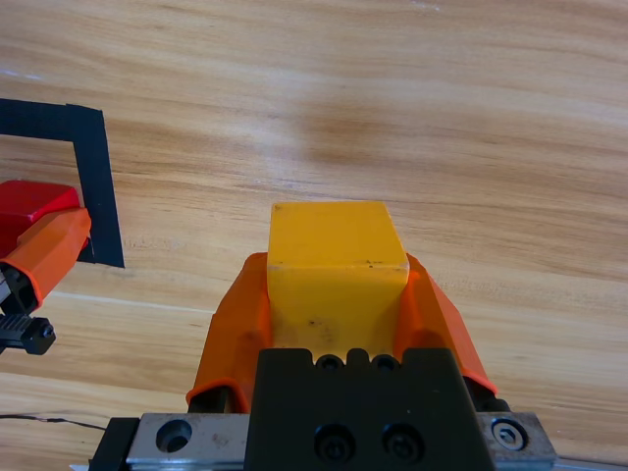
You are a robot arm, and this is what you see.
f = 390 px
### Order the yellow cube seen at x=336, y=260 and pixel x=248, y=40 by distance to the camera: which is closest?
the yellow cube seen at x=336, y=260

### please estimate depth for pixel x=318, y=130
approximately 0.206 metres

### What's the depth to pixel x=161, y=388?
approximately 0.312 metres

